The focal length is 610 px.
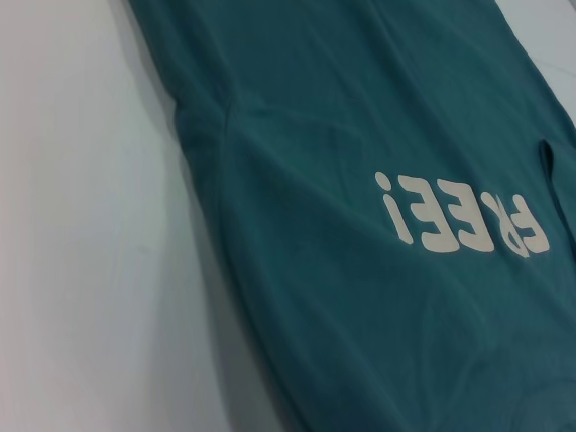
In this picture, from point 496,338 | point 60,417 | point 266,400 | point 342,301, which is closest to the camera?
point 60,417

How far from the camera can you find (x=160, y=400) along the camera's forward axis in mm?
210

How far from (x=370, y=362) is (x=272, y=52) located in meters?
0.192

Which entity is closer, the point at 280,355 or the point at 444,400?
the point at 280,355

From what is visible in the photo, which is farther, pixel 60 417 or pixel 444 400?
pixel 444 400

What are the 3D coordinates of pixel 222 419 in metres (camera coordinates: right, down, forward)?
(-0.023, 0.073, 0.220)

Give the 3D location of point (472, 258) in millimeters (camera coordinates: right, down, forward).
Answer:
(111, 26, 373)

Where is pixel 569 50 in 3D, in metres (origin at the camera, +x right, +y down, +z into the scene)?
(0.354, -0.208, 0.780)

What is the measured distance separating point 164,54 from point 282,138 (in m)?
0.072

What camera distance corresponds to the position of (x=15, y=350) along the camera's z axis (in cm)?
19.1

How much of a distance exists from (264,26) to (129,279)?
0.203 metres

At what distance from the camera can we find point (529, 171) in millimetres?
495

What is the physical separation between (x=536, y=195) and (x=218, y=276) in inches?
12.54

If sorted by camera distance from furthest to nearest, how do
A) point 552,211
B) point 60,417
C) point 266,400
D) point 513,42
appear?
point 513,42
point 552,211
point 266,400
point 60,417

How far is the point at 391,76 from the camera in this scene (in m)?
0.430

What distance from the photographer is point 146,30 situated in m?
0.305

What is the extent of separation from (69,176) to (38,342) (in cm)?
6.9

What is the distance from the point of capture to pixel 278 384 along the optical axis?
9.29 inches

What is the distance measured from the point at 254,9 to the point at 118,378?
0.816 feet

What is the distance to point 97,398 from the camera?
0.649 ft

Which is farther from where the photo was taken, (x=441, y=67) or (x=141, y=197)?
(x=441, y=67)

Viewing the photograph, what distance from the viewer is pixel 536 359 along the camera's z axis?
0.346 meters

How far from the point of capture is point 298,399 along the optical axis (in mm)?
233
